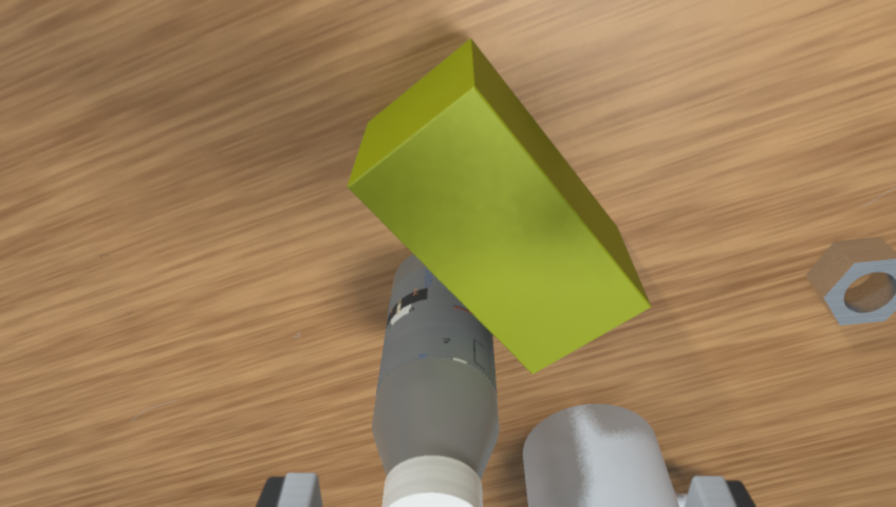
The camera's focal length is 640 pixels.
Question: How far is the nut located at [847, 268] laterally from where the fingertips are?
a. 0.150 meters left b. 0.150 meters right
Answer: b

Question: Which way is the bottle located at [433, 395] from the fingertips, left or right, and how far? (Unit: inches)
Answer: 0.6 inches left.

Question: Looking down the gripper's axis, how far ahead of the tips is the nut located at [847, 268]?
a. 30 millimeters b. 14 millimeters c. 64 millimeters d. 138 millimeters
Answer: d

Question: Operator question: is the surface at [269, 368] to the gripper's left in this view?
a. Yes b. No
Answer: a

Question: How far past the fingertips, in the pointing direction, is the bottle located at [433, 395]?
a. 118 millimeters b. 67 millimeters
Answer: b

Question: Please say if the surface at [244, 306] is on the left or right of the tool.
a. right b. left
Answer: b

